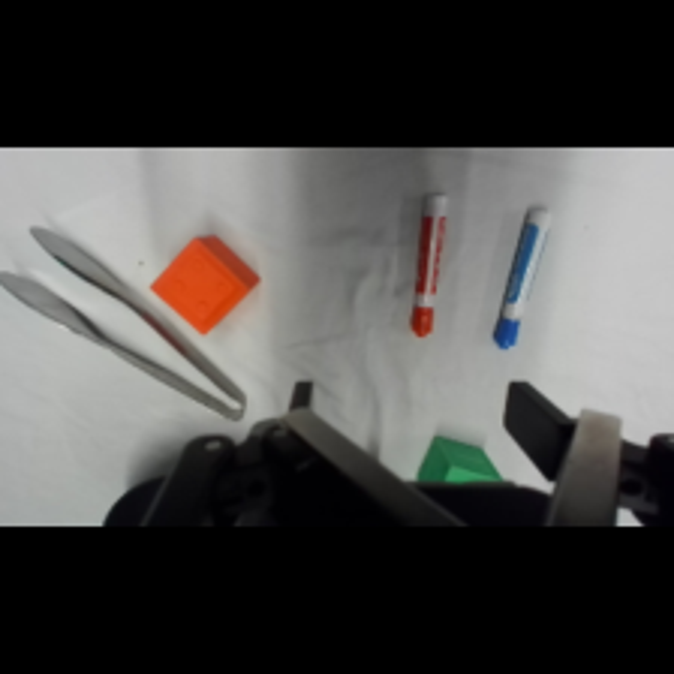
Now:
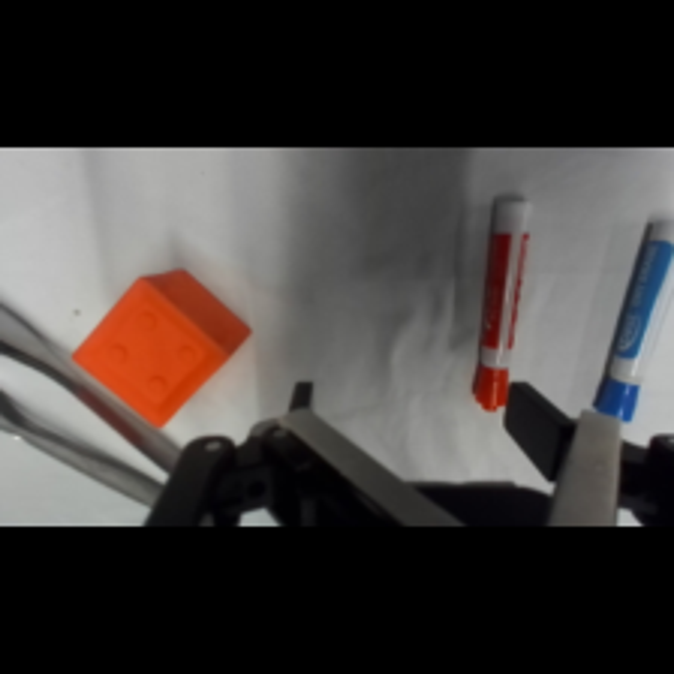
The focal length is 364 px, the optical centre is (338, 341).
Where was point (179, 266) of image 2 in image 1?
[212, 233]
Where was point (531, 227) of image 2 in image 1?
[447, 212]
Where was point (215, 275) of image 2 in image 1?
[236, 239]
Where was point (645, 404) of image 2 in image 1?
[524, 334]
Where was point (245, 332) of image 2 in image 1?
[256, 279]
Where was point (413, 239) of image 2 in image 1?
[370, 218]
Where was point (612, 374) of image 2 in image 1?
[504, 314]
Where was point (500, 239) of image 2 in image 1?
[427, 220]
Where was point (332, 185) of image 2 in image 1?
[316, 180]
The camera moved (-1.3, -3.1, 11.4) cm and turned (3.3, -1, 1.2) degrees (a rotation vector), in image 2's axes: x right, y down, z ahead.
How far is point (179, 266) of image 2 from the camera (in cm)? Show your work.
In image 1: (212, 233)
Lens distortion: small
With the camera's turn undone = (212, 233) rotated by (-3.3, 1, -1.2) degrees = (219, 259)
Disparity in x = 219 - 179 = 40 px
Pixels from centre = 219 - 338 = -119 px
Depth = (focal length * move right - pixels from centre * move ahead) / disparity = (364 * (-1.3) - (-119) * 11.4) / 40 = (-473.2 - (-1356.6)) / 40 = 883.4 / 40 = 22.1 cm
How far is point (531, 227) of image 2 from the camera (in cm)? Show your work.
In image 1: (447, 212)
Lens distortion: small
With the camera's turn undone = (447, 212) rotated by (-3.3, 1, -1.2) degrees = (449, 232)
Disparity in x = 449 - 531 = -82 px
Pixels from centre = 449 - 338 = 111 px
Depth = (focal length * move right - pixels from centre * move ahead) / disparity = (364 * (-1.3) - 111 * 11.4) / (-82) = (-473.2 - 1265.4) / (-82) = -1738.6 / (-82) = 21.2 cm
